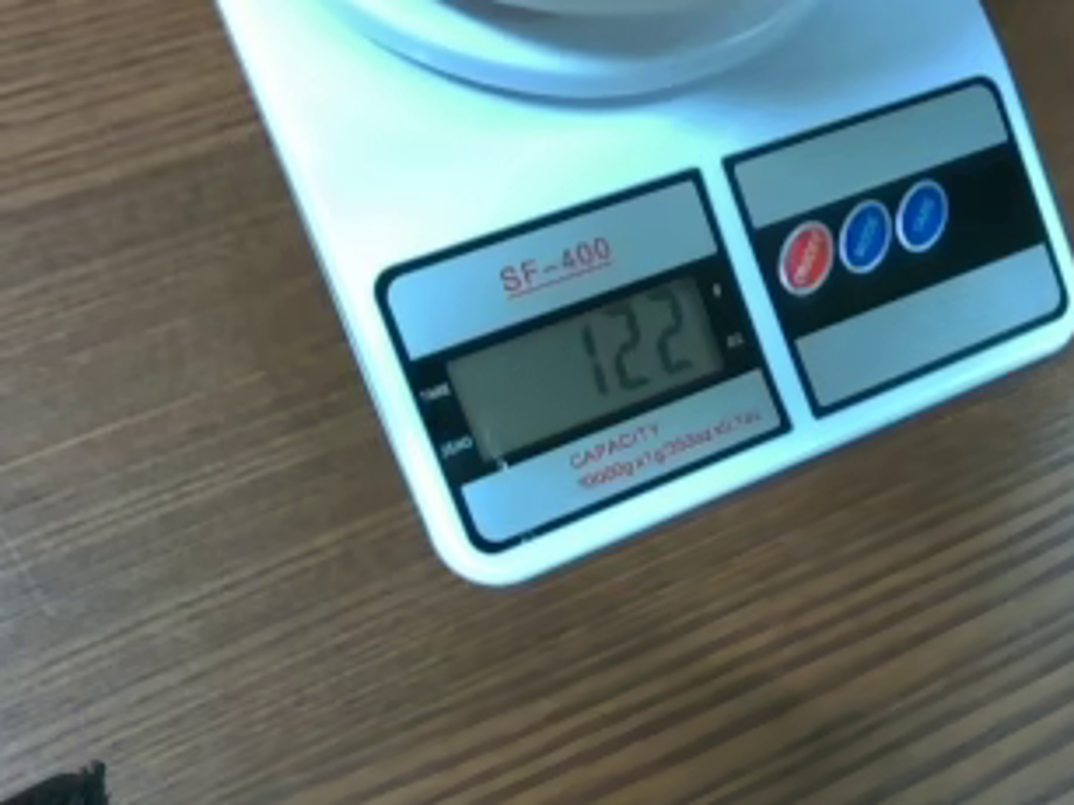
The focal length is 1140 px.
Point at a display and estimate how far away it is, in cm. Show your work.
Pixel: (627, 351)
Endpoints: (467, 413), (709, 319)
Size in pixels = √((709 - 467)² + (413 - 319)²) = 260 px
True size ≈ 5.0 cm
Depth = focal length × true size / size in pixels = 1140 × 5.0 / 260 = 21.9 cm
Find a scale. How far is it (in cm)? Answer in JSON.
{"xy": [690, 243], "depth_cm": 22.4}
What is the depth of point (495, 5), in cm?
19.4
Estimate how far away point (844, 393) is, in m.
0.23
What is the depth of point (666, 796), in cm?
22.6
